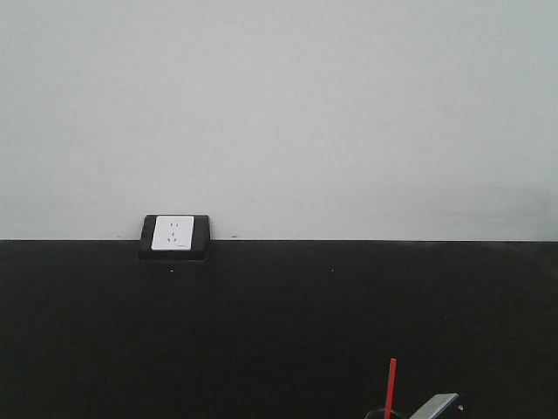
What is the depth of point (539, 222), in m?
1.032
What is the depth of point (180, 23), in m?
0.847
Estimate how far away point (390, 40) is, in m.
0.861
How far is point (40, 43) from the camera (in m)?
0.855
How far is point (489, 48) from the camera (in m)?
0.869
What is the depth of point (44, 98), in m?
0.898
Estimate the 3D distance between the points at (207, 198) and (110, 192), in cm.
22.6
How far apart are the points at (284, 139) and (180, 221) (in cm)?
30.4
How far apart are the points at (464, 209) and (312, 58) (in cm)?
50.6
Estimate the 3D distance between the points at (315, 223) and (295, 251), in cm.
8.3
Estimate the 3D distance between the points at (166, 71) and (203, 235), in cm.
36.1
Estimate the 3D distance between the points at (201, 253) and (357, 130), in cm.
43.7
